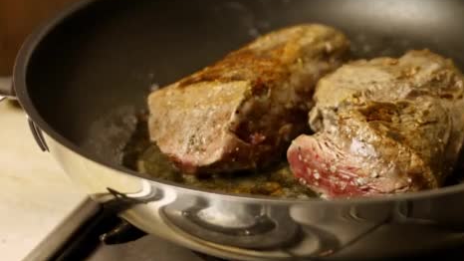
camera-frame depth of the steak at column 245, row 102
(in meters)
0.551 meters
